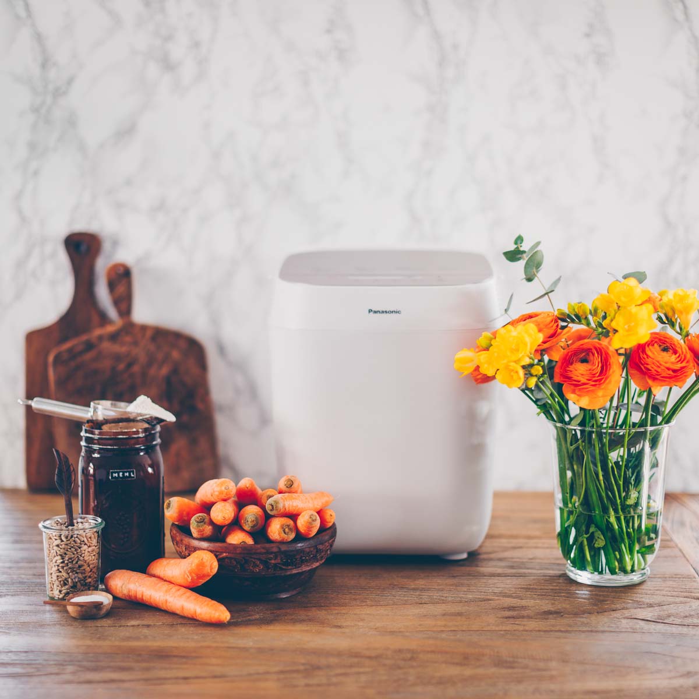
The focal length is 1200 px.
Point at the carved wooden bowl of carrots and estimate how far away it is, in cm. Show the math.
Position in the image: (254, 534)
Edges: (170, 524), (332, 544)
Size in pixels = √((332 − 170)² + (544 − 524)²) = 163 px
Actual size ≈ 16.9 cm
Depth = focal length × actual size ÷ size in pixels = 1200 × 16.9 ÷ 163 = 124.4 cm
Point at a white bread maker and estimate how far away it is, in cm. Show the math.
Position in the image: (385, 394)
Edges: (357, 251), (416, 551)
Size in pixels = √((416 − 357)² + (551 − 251)²) = 306 px
Actual size ≈ 33.9 cm
Depth = focal length × actual size ÷ size in pixels = 1200 × 33.9 ÷ 306 = 132.9 cm
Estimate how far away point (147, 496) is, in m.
1.28
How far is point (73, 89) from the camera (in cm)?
163.9
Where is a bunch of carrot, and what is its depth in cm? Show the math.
Position in the image: (251, 511)
Edges: (165, 511), (334, 513)
Size in pixels = √((334 − 165)² + (513 − 511)²) = 169 px
Actual size ≈ 17.7 cm
Depth = focal length × actual size ÷ size in pixels = 1200 × 17.7 ÷ 169 = 125.7 cm
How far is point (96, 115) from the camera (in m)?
1.64
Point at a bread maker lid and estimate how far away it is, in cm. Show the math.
Position in the image: (385, 291)
Edges: (275, 291), (495, 291)
Size in pixels = 495 − 275 = 220 px
Actual size ≈ 24.3 cm
Depth = focal length × actual size ÷ size in pixels = 1200 × 24.3 ÷ 220 = 132.5 cm
